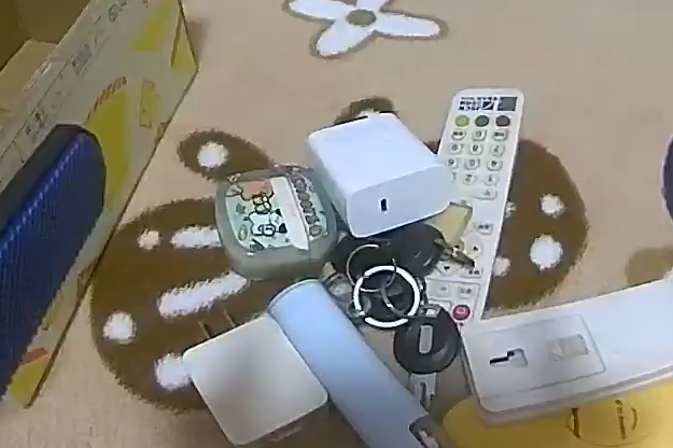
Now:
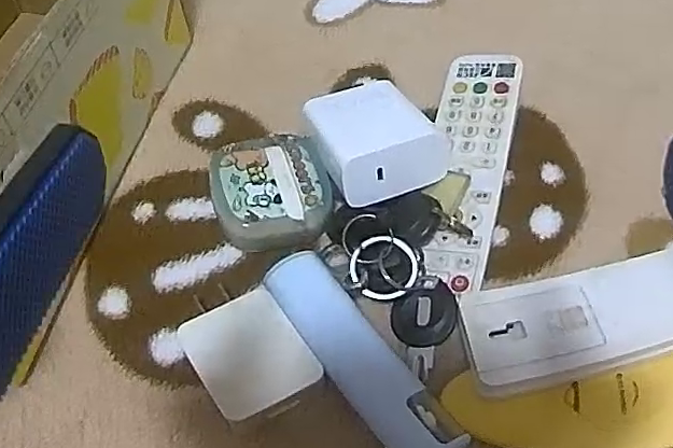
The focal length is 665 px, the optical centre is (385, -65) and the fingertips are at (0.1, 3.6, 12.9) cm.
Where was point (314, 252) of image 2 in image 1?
[318, 281]
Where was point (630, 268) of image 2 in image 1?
[629, 297]
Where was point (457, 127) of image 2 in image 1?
[459, 160]
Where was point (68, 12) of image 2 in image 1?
[78, 42]
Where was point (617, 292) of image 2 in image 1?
[616, 321]
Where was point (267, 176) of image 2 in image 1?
[272, 206]
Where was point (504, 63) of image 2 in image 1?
[506, 96]
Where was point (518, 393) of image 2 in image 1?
[519, 419]
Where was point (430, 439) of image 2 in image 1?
out of view
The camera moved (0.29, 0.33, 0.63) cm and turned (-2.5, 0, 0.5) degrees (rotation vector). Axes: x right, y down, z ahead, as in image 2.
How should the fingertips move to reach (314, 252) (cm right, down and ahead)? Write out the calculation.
In image 1: (318, 281)
Lens distortion: too large to triangulate
Depth by eye ≈ 26.3 cm
Right of the camera ≈ -3.1 cm
Down from the camera ≈ 13.7 cm
From the fingertips = (right, down, depth) - fingertips = (-3.1, 13.7, 26.3) - (0.1, 3.6, 12.9) = (-3.2, 10.1, 13.4) cm
Would the fingertips close on that exact spot? no
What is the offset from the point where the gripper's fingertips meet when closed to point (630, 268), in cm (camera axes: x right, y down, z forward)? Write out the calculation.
In image 1: (629, 297)
Lens distortion: too large to triangulate
Depth by eye ≈ 25.2 cm
Right of the camera ≈ 10.8 cm
Down from the camera ≈ 14.7 cm
From the fingertips = (right, down, depth) - fingertips = (10.8, 14.7, 25.2) - (0.1, 3.6, 12.9) = (10.7, 11.1, 12.3) cm
Would the fingertips close on that exact spot? no
